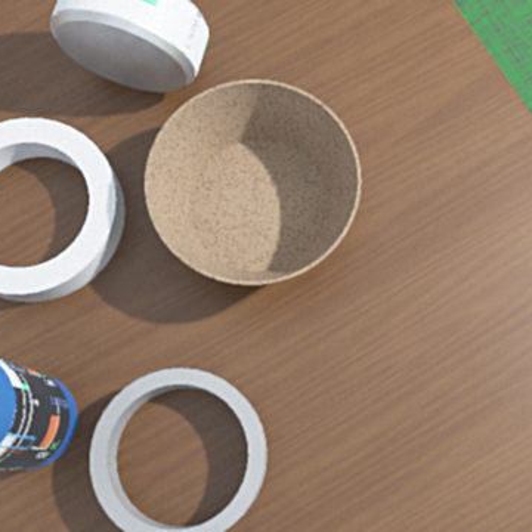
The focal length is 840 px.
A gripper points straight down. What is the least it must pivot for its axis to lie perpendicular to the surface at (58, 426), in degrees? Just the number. 90
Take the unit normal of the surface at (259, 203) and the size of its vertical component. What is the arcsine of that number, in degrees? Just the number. 90
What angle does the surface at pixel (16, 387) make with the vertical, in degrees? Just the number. 0
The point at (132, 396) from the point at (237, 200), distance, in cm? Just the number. 13
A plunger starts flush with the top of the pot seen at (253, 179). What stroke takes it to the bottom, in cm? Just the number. 4
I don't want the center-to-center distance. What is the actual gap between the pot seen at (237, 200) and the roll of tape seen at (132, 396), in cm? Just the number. 5
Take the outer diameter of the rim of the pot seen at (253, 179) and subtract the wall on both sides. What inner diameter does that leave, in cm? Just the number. 12
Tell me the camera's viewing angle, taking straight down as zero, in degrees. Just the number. 14
